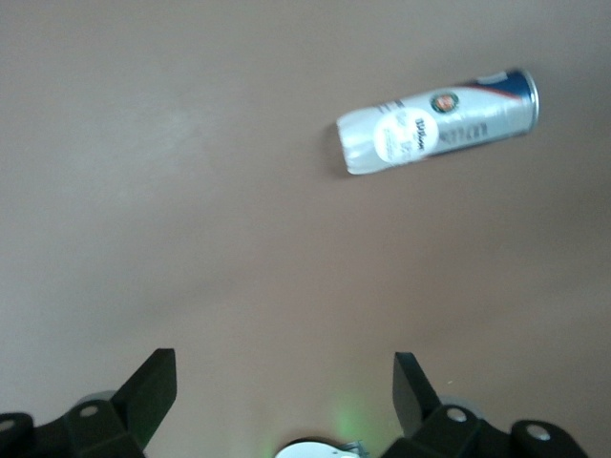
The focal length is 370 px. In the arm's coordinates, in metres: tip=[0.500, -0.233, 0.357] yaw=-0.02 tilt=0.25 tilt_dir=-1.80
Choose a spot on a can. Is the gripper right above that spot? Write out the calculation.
Can: at (495, 107)
Where the gripper would land: (313, 192)
Error right in the image ≈ 0.198 m
Error up in the image ≈ 0.107 m
Image right, in the arm's axes = (cos(yaw), sin(yaw)) = (cos(-0.02), sin(-0.02)) = (1.000, -0.020)
Image up, in the arm's axes = (-sin(yaw), cos(yaw)) = (0.020, 1.000)
Move = error right · image right + error up · image up = 0.198 · (1.000, -0.020) + 0.107 · (0.020, 1.000) = (0.200, 0.103) m
Goal = tip + move = (0.500, -0.233) + (0.200, 0.103) = (0.700, -0.130) m
Length of the move = √(0.200² + 0.103²) = 0.225 m
Lined up (within 0.02 m)? 0.225 ≥ 0.02, so no
